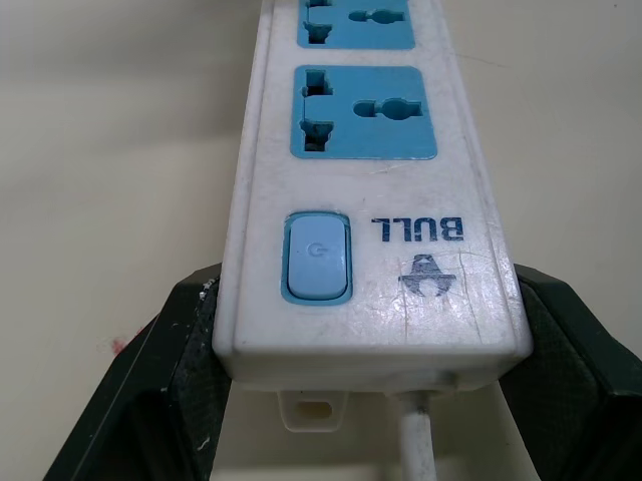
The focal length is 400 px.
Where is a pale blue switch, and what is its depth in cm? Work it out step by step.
Location: (317, 260)
Opposite edges: (289, 257), (346, 257)
Size in the image = 346 − 289 = 57 px
Physical size ≈ 1.1 cm
Depth = focal length × physical size / size in the image = 400 × 1.1 / 57 = 7.7 cm
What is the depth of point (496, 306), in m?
0.071
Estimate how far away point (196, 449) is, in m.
0.065
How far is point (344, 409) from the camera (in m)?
0.087
